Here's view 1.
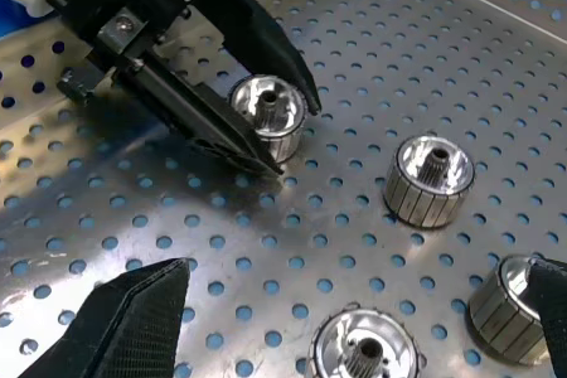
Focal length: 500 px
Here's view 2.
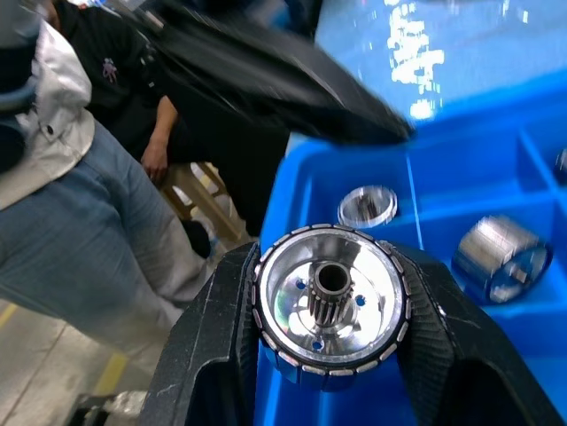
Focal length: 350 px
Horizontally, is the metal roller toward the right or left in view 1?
right
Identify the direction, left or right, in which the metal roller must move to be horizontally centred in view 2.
left
